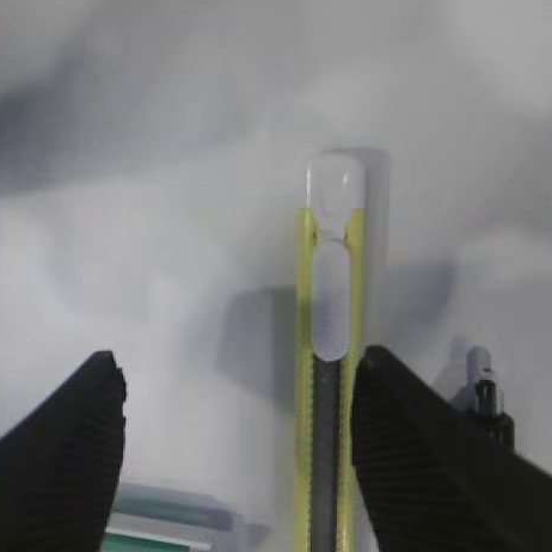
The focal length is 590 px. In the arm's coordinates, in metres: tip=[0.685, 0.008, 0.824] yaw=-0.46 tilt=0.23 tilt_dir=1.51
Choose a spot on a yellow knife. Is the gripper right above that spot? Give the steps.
Yellow knife: at (332, 337)
Spot straight below the gripper: (241, 316)
Error right in the picture ~ 0.022 m
Error up in the picture ~ -0.001 m
Picture right, in the arm's axes = (cos(yaw), sin(yaw)) = (cos(-0.46), sin(-0.46)) = (0.896, -0.444)
Picture up, in the arm's axes = (-sin(yaw), cos(yaw)) = (0.444, 0.896)
Move = error right * picture right + error up * picture up = 0.022 * (0.896, -0.444) + (-0.001) * (0.444, 0.896) = (0.019, -0.011) m
New position = tip + move = (0.685, 0.008) + (0.019, -0.011) = (0.704, -0.003) m
Distance to move = sqrt(0.019**2 + (-0.011)**2) = 0.022 m
Lined up (within 0.02 m)? 0.022 >= 0.02, so no
